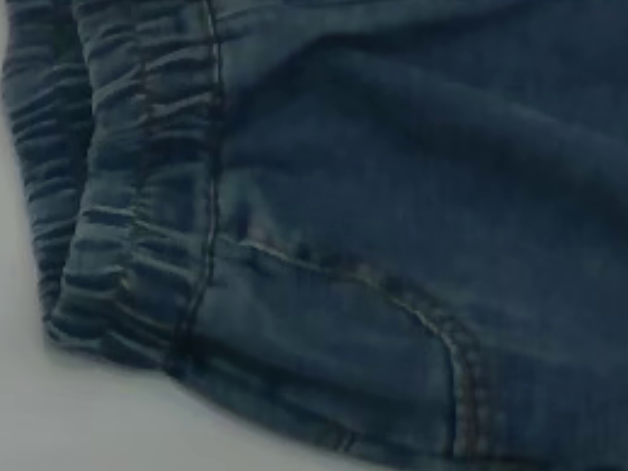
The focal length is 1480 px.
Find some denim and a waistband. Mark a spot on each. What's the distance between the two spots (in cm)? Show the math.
Denim: at (457, 159), depth ~ 47.6 cm
Waistband: at (110, 81), depth ~ 48.7 cm
Difference across the image ~ 11.4 cm
Depth difference = 48.7 - 47.6 = 1.1 cm
Total distance = sqrt(difference across the image**2 + depth difference**2) = sqrt(11.4**2 + 1.1**2) = 11.5 cm
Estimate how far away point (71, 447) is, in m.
0.46
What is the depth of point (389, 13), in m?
0.48
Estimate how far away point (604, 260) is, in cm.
46.2
